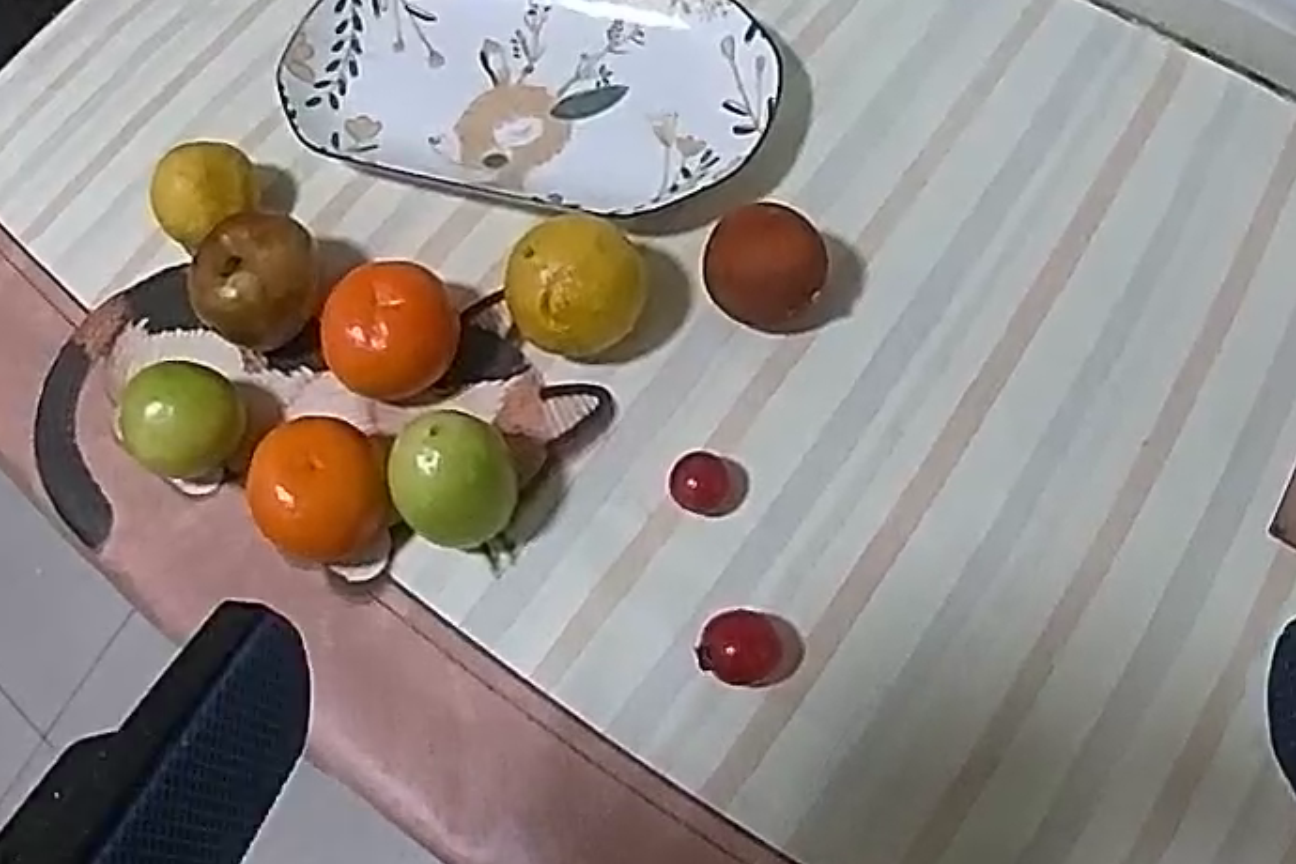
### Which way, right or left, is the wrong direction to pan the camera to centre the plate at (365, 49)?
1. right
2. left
1

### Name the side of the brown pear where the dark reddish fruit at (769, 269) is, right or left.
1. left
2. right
2

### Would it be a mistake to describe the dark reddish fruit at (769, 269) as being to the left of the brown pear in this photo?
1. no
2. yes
2

